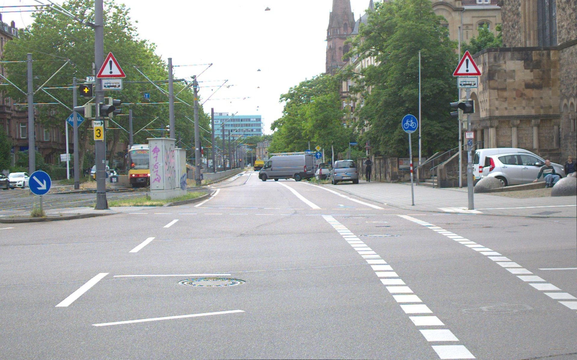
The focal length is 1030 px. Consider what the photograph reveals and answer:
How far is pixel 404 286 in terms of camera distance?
11802mm

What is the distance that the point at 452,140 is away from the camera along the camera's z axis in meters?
65.6

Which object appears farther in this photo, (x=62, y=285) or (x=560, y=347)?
(x=62, y=285)

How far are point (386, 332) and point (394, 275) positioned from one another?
409 centimetres

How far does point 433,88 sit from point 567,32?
15020 mm

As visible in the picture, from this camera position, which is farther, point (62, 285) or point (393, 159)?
point (393, 159)

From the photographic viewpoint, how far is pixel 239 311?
9.99 m

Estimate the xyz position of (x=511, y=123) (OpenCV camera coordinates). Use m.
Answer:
(11.32, -2.66, 51.82)

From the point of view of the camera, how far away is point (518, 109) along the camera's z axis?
51399mm

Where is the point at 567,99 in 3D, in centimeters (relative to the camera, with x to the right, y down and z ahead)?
(1405, -385, 5149)

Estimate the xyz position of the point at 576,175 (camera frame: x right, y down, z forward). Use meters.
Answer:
(11.62, -0.03, 41.20)

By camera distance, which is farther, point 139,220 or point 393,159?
point 393,159

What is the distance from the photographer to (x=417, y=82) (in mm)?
66312

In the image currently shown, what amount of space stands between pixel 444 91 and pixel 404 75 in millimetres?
2905

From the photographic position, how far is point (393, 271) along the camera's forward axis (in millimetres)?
13158

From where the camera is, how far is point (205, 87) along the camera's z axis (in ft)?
196

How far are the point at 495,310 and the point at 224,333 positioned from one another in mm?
2780

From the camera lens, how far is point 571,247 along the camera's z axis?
1615cm

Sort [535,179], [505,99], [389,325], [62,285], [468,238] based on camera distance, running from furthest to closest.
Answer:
[505,99]
[535,179]
[468,238]
[62,285]
[389,325]

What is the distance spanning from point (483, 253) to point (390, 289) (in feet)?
14.1

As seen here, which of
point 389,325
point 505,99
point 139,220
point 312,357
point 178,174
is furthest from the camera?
point 505,99

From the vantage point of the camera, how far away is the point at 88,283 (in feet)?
40.3

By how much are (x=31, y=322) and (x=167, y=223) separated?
14500 millimetres
